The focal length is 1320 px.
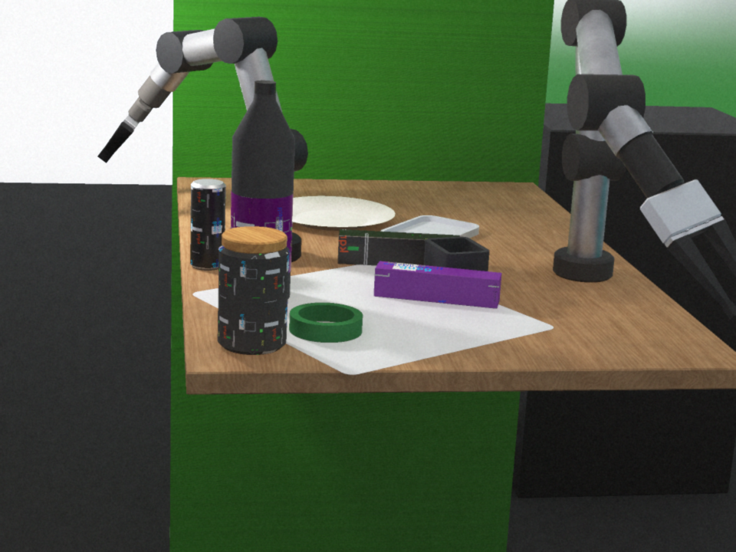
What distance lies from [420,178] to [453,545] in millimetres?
856

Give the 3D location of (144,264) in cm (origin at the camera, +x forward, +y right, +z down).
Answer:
(506.6, -86.0, -4.3)

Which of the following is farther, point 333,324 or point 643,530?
point 643,530

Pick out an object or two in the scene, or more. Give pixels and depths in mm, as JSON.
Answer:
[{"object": "can", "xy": [207, 222], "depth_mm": 1998}]

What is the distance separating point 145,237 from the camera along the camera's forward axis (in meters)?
5.449

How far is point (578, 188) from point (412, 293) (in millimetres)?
332

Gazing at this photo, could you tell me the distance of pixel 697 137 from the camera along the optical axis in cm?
306.7

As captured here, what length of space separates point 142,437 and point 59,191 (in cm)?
288.1

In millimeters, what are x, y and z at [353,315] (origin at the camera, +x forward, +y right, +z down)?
(1782, -19, 53)

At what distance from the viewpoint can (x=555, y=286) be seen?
2034 millimetres

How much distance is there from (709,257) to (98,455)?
1616 mm

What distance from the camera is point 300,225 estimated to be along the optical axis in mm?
2317

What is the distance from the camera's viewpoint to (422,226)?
2.338 metres

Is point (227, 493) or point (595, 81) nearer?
point (595, 81)

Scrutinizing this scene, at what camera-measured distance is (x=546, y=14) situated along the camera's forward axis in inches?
104.38

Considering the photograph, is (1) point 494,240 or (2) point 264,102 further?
(1) point 494,240

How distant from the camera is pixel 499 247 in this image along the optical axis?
2240 mm

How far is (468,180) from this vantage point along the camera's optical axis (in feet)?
8.952
